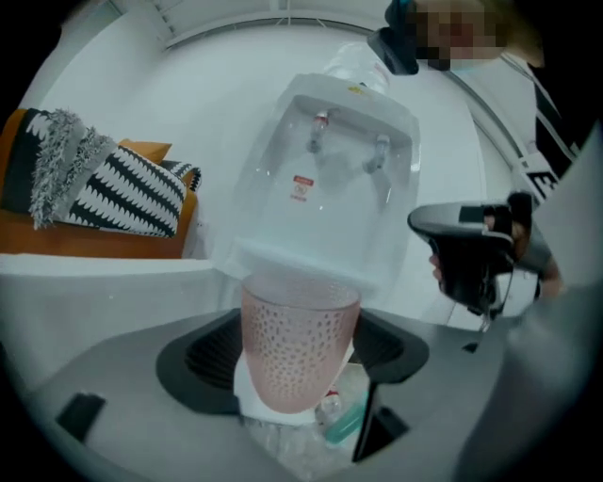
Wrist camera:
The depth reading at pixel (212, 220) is 0.53 m.
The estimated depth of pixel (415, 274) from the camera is 0.46 m.
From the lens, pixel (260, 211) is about 0.22 m away.
